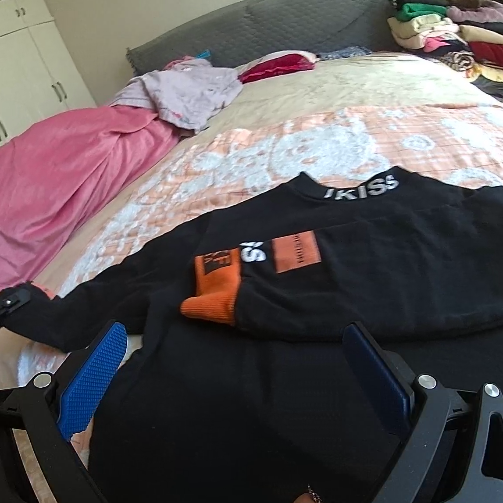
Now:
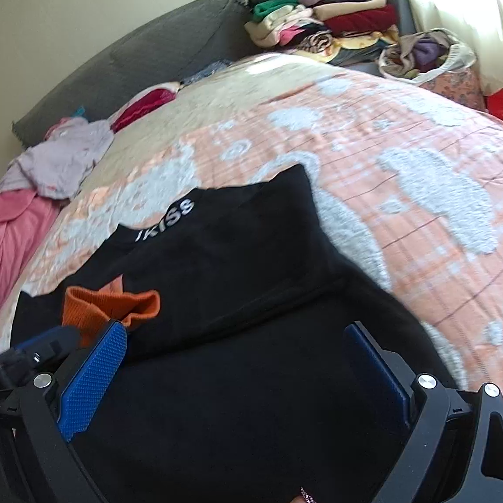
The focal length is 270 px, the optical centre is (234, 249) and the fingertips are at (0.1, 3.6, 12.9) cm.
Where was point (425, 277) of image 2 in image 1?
out of view
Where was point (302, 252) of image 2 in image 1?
out of view
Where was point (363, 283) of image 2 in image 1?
out of view
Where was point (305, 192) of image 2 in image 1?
out of view
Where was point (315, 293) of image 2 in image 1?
out of view
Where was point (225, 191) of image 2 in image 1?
[432, 182]
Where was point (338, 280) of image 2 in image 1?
out of view
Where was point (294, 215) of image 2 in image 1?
out of view
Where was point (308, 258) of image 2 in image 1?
out of view
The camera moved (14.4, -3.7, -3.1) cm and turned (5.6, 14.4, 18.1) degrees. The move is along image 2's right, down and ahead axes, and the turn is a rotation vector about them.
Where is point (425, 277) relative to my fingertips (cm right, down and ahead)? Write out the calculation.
Same point in image 1: out of view, so can't triangulate
Depth ≈ 16.2 cm
Right of the camera ≈ 14.1 cm
Down from the camera ≈ 2.1 cm
From the fingertips = (right, down, depth) - fingertips = (14.1, 2.1, 16.2) - (0.1, 3.6, 12.9) = (14.0, -1.5, 3.3) cm
Between the fingers? no
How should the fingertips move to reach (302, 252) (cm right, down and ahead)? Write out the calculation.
Same point in image 1: out of view, so can't triangulate
Depth ≈ 21.0 cm
Right of the camera = (x - centre x) * depth / focal length = (302 - 234) * 21.0 / 270 = 5.3 cm
Down from the camera = (y - centre y) * depth / focal length = (252 - 249) * 21.0 / 270 = 0.2 cm
From the fingertips = (right, down, depth) - fingertips = (5.3, 0.2, 21.0) - (0.1, 3.6, 12.9) = (5.2, -3.4, 8.1) cm
Between the fingers? no
